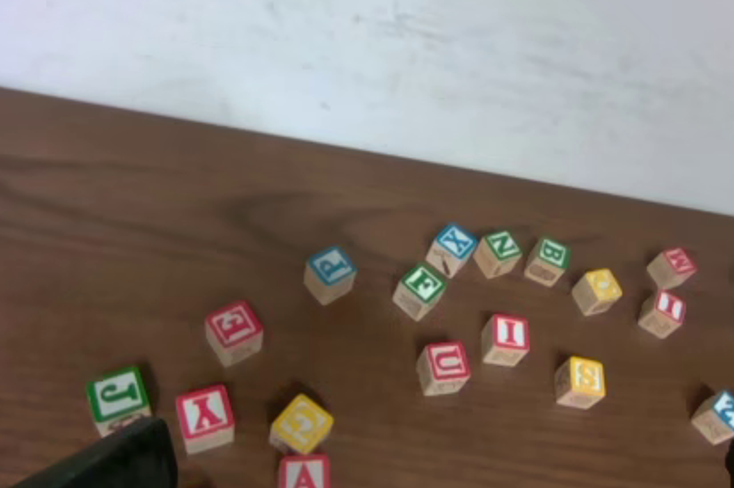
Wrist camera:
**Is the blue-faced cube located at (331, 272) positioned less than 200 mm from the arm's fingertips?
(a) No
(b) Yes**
a

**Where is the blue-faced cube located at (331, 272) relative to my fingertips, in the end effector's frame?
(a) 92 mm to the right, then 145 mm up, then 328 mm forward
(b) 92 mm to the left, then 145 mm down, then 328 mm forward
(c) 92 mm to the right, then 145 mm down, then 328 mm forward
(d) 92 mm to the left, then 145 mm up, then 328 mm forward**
b

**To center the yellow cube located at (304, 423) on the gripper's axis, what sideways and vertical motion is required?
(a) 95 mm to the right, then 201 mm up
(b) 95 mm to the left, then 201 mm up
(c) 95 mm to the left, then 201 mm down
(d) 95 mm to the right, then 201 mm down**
c

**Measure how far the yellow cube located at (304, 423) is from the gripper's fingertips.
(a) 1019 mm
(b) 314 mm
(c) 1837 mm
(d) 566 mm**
b

